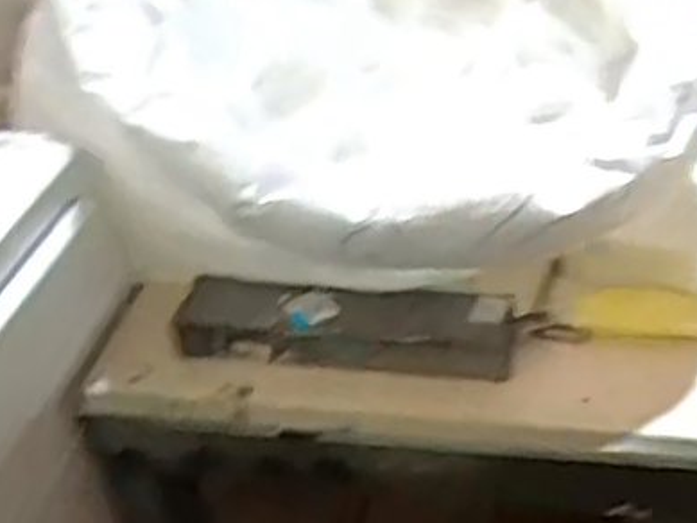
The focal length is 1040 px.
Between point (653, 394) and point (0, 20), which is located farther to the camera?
point (0, 20)

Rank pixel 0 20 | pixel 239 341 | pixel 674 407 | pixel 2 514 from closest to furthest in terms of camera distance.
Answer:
1. pixel 674 407
2. pixel 239 341
3. pixel 2 514
4. pixel 0 20

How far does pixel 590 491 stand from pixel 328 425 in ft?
0.508

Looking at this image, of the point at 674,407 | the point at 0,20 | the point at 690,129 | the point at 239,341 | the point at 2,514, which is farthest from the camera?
the point at 0,20

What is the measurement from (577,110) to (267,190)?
20.6 cm

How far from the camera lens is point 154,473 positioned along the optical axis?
672 millimetres

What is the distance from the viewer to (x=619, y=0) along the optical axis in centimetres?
59.3

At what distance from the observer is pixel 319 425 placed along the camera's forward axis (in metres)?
0.604

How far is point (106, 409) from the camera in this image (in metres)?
0.634

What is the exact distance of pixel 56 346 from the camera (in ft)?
2.497

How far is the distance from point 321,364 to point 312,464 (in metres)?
0.058

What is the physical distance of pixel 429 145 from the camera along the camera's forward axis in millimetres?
621

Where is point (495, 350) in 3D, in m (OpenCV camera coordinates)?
(0.085, 0.051, 0.604)

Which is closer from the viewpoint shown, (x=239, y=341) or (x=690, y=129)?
(x=690, y=129)

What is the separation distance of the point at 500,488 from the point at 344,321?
13.6 cm

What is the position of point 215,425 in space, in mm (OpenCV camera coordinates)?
(-76, 94, 616)

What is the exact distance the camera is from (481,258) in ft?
1.680

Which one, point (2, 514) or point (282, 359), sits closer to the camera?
point (282, 359)

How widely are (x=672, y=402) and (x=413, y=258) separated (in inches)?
7.12

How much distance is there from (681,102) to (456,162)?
149 mm

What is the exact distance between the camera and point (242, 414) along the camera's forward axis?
0.617 m

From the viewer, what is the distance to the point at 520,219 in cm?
48.7

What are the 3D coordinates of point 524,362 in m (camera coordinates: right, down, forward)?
(0.103, 0.059, 0.607)
